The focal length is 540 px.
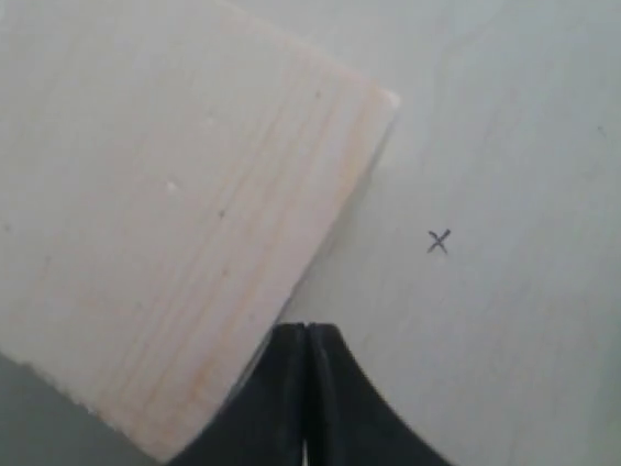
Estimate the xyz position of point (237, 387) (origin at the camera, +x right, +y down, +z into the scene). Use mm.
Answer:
(-13, 28, 99)

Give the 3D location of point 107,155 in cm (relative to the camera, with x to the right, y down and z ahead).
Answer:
(-3.8, -1.5, 10.2)

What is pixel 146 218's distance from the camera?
0.329 ft

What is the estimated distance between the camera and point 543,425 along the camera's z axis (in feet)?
0.559

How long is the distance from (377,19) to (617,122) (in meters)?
0.084

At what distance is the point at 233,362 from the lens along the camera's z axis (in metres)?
0.098

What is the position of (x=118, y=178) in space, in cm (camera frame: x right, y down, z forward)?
(-3.6, -1.0, 10.1)

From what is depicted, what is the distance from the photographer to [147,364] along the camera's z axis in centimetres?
9.7

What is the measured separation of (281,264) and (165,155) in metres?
0.030

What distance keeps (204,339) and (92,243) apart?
28 millimetres

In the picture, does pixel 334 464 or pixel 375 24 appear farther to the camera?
pixel 375 24

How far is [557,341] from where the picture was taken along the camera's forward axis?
17.2cm

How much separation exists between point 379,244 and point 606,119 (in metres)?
0.083

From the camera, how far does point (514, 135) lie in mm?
177

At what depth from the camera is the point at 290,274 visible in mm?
99

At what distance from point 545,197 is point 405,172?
0.148 ft

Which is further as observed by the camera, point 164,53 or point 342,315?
point 342,315

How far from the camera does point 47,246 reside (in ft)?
0.332

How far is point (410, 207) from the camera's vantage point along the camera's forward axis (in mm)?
177

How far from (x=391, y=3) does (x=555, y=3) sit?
0.053m

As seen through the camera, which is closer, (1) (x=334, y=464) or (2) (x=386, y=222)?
(1) (x=334, y=464)

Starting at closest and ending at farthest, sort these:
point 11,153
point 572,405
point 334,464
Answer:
point 334,464 < point 11,153 < point 572,405

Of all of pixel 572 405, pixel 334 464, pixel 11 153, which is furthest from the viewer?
pixel 572 405
